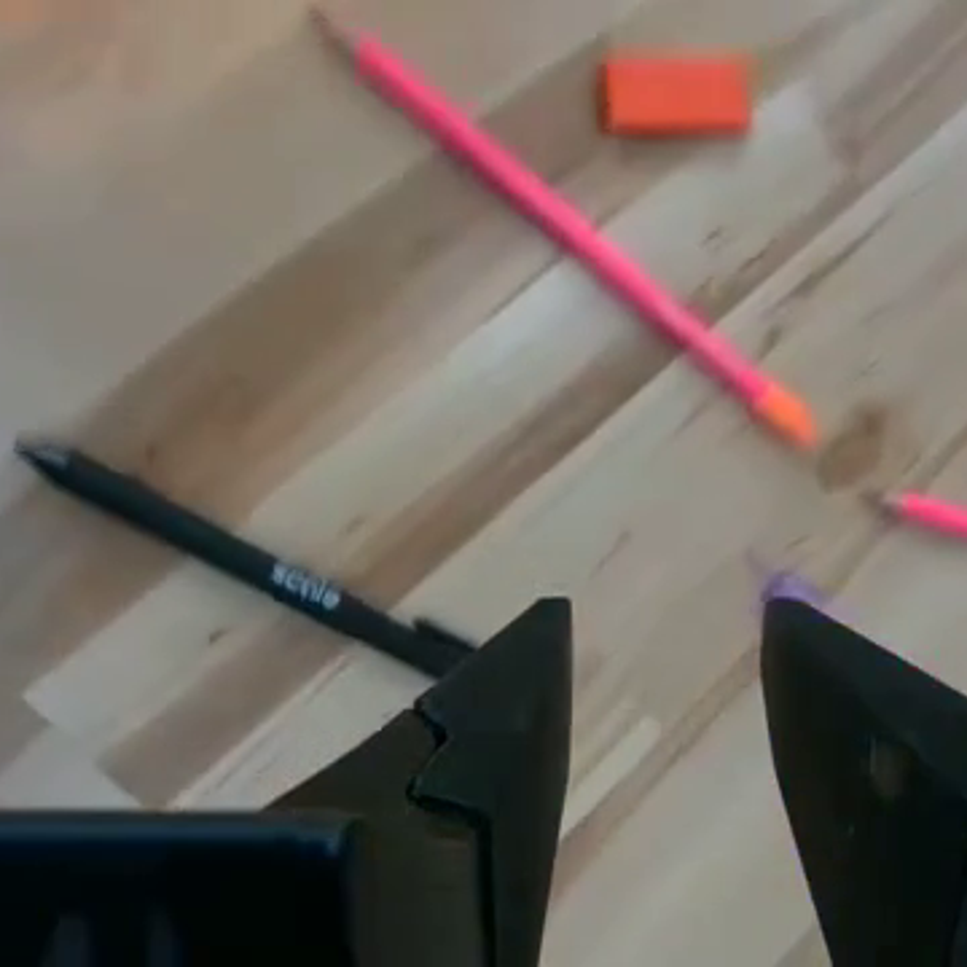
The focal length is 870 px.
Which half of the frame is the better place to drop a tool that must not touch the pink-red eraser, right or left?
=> Left.
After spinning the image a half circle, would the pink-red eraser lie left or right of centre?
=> Left.
